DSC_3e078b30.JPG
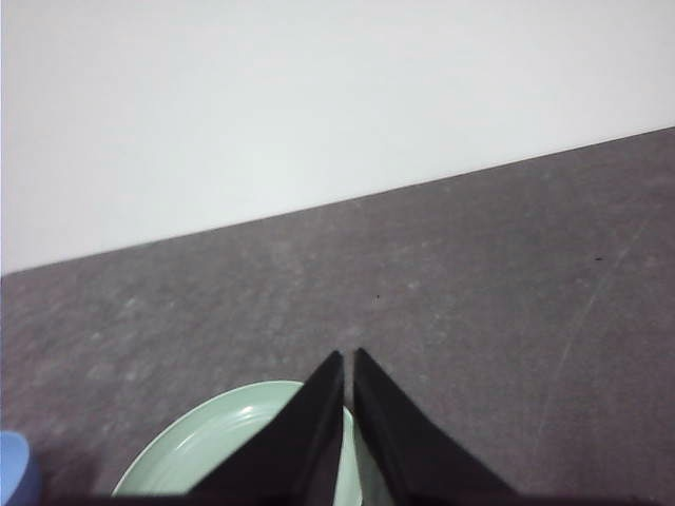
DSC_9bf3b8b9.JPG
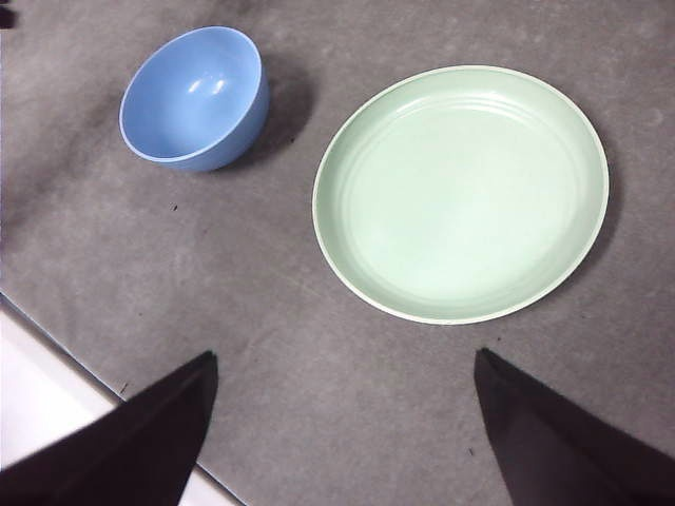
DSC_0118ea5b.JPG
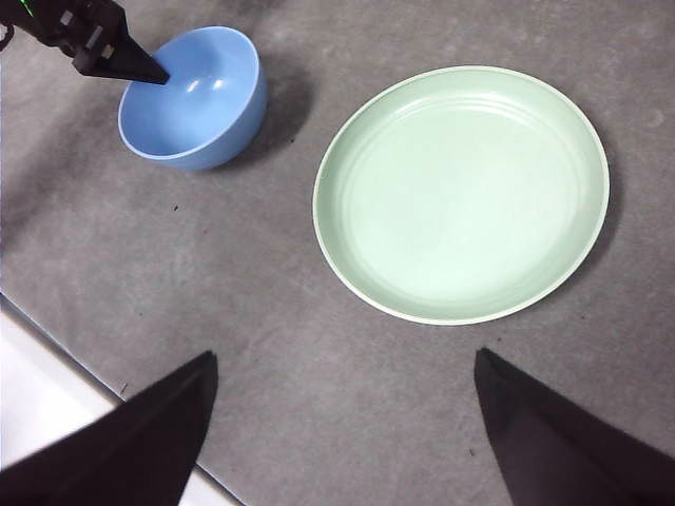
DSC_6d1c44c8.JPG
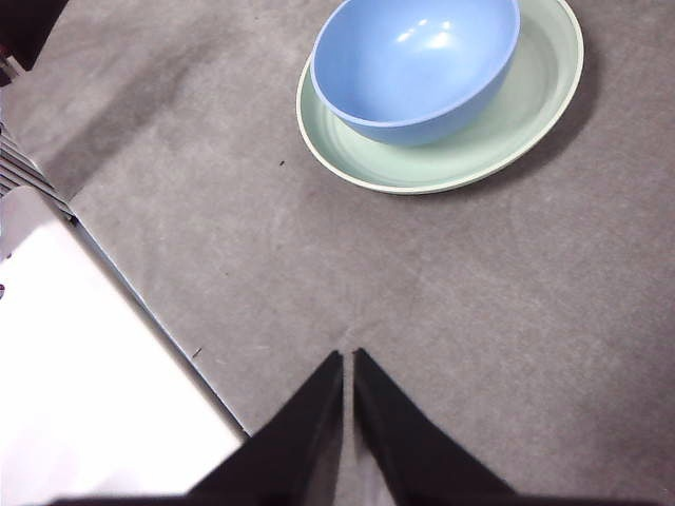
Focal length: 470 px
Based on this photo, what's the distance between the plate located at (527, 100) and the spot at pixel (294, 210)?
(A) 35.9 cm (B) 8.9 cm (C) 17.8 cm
(C) 17.8 cm
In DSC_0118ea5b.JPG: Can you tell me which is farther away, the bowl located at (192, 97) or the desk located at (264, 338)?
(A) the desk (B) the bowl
(B) the bowl
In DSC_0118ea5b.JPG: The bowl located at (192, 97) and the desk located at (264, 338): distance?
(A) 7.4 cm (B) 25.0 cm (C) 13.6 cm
(B) 25.0 cm
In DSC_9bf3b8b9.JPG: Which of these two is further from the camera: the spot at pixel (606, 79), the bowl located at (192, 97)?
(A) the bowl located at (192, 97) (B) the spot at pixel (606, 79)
(A) the bowl located at (192, 97)
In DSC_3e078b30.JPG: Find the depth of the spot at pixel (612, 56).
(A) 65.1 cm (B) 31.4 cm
(A) 65.1 cm
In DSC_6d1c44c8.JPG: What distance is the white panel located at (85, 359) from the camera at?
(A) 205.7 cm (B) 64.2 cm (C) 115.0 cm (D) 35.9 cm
(D) 35.9 cm
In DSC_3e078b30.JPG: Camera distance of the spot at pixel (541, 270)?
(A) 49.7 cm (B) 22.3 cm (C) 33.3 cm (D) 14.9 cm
(A) 49.7 cm
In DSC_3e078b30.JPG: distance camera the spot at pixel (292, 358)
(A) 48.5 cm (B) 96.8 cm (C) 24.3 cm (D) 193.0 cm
(A) 48.5 cm
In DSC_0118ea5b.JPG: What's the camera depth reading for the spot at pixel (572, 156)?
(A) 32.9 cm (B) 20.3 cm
(A) 32.9 cm
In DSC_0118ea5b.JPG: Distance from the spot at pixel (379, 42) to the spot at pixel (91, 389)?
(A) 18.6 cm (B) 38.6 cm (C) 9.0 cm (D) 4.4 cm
(B) 38.6 cm
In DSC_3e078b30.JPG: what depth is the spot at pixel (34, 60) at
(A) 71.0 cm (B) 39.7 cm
(A) 71.0 cm
